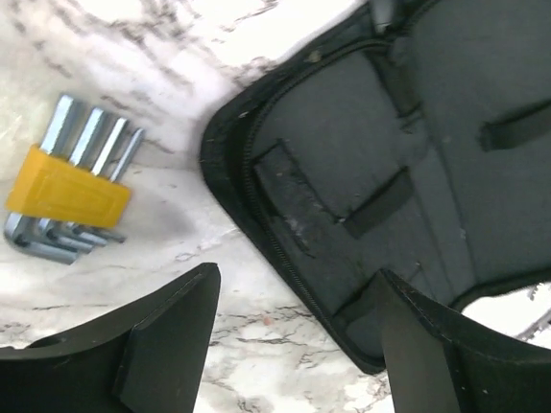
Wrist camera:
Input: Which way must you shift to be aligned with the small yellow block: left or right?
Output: left
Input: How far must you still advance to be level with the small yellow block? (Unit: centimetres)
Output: approximately 0.9 centimeters
